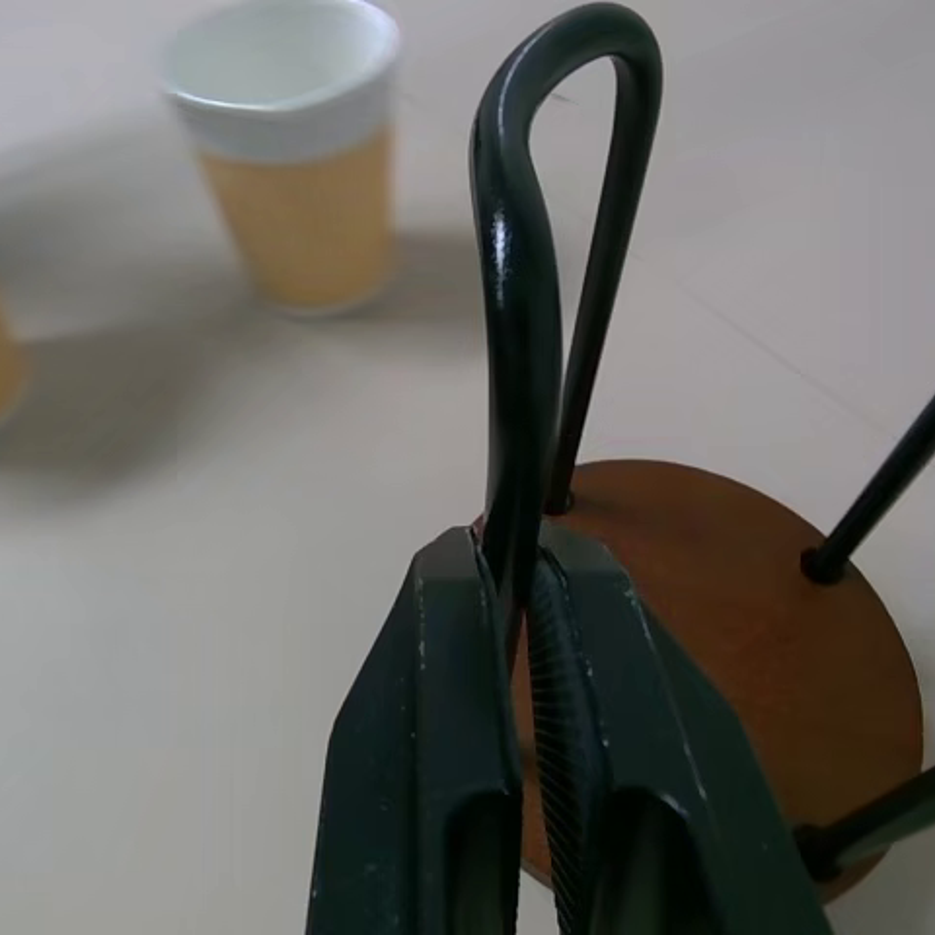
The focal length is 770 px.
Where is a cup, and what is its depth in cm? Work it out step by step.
Pixel: (316, 199)
Opposite edges: (199, 157), (390, 157)
Size in the image = 390 - 199 = 191 px
Real size ~ 6.1 cm
Depth = focal length * real size / size in the image = 770 * 6.1 / 191 = 24.6 cm
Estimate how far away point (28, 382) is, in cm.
27.5
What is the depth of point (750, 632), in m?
0.162
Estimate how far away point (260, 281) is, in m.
0.284
